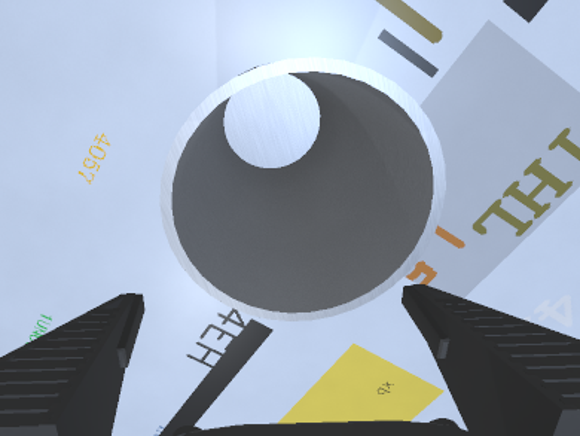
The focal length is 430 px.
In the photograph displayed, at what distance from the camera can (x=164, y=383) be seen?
0.878ft

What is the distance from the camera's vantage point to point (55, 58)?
18.1 centimetres

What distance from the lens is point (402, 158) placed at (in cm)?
12.8

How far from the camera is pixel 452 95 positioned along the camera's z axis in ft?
0.694

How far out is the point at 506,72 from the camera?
0.689 ft

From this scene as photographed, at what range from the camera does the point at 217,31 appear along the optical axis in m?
0.186

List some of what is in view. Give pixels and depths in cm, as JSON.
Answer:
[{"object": "cup", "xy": [302, 189], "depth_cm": 18.7}]

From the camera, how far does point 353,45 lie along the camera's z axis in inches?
7.72

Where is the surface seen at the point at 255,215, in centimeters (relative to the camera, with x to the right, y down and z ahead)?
(-1.5, -0.1, 16.9)

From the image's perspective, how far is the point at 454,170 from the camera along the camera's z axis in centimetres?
22.8

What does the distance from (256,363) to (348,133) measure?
0.165 metres

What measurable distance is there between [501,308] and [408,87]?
0.146m

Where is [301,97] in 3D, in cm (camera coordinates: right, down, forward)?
(0.4, -5.5, 19.9)
